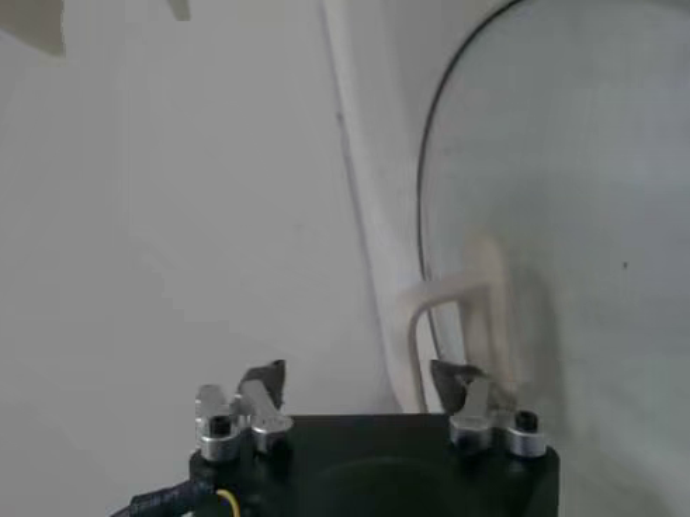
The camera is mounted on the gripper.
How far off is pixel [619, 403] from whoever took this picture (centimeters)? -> Looks like 18 centimeters.
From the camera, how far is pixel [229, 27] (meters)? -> Roughly 0.47 meters from the viewpoint.
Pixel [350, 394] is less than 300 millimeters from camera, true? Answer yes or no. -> No.
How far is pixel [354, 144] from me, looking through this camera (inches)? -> Somewhere near 19 inches.
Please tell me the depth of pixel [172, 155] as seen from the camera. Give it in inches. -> It's about 19 inches away.
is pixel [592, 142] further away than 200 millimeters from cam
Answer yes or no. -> No.
